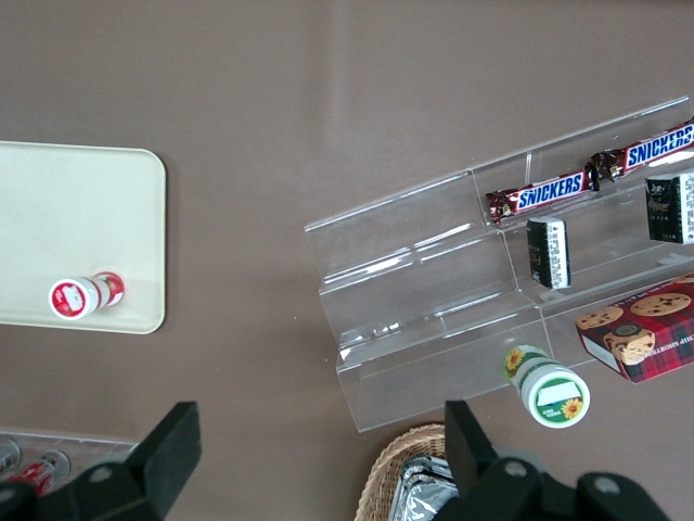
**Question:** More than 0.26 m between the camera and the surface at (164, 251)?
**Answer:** yes

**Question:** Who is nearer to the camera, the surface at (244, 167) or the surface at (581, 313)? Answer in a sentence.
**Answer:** Comparing the surface at (244, 167) with the surface at (581, 313), the nearer to the camera is the surface at (581, 313).

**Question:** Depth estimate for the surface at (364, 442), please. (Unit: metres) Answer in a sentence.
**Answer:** As far as I can tell, the surface at (364, 442) is 0.618 m from the camera.

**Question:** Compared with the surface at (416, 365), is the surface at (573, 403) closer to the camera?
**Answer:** yes

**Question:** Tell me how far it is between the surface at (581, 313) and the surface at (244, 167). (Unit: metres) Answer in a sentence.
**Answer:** The surface at (244, 167) lies at a distance from the surface at (581, 313) of about 0.446 m.

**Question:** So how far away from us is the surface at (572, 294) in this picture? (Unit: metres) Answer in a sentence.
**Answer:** The camera's distance to the surface at (572, 294) comes out to 0.504 m.

